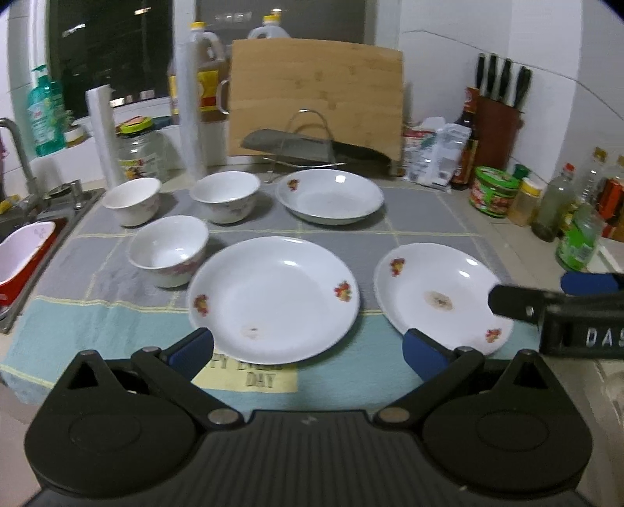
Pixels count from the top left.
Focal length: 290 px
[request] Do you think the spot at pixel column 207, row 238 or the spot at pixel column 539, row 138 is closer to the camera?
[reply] spot at pixel column 207, row 238
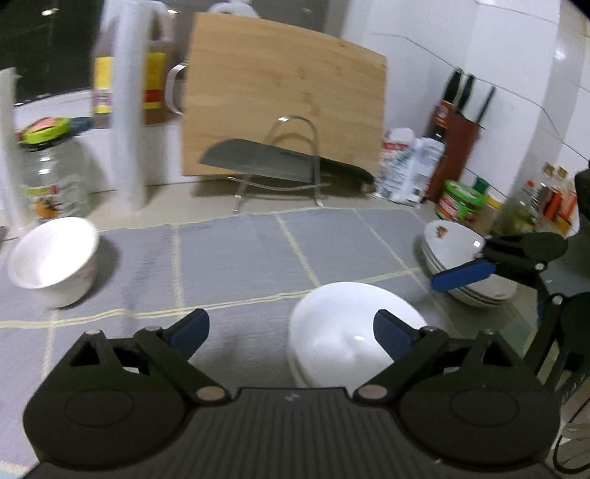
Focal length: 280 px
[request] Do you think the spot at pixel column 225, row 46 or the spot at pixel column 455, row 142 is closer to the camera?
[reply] spot at pixel column 225, row 46
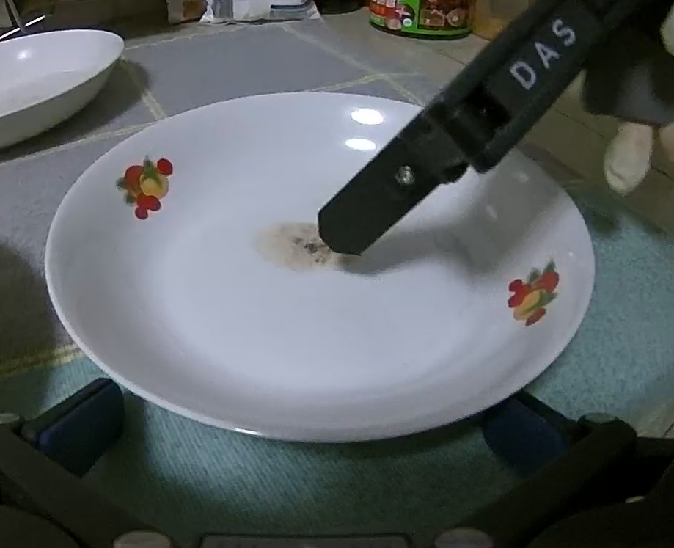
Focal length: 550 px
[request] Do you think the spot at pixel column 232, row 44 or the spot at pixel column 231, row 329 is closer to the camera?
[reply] spot at pixel column 231, row 329
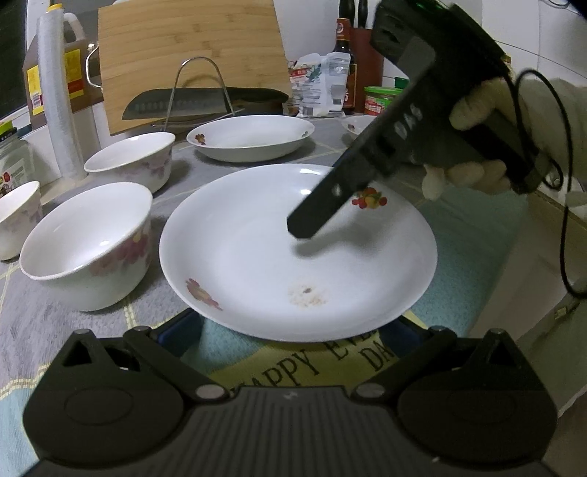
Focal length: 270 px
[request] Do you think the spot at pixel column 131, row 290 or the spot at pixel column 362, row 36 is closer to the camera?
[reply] spot at pixel column 131, row 290
